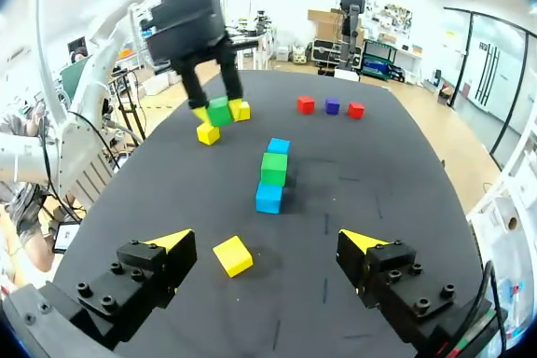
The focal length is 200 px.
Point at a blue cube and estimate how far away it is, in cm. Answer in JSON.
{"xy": [268, 198], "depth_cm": 23.6}
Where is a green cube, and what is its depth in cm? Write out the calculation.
Location: (274, 163)
Edge pixels: (272, 185), (275, 153)
Apparent size = √((275 − 272)² + (185 − 153)²) = 32 px
True size ≈ 4.0 cm
Distance from the camera = focal length × true size ÷ apparent size = 200 × 4.0 ÷ 32 = 25.0 cm
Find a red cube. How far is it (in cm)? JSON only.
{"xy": [306, 104], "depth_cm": 43.9}
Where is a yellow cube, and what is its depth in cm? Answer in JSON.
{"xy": [233, 254], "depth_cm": 18.1}
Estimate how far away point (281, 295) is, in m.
0.176
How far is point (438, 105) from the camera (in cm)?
270.2
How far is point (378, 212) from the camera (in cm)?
25.4
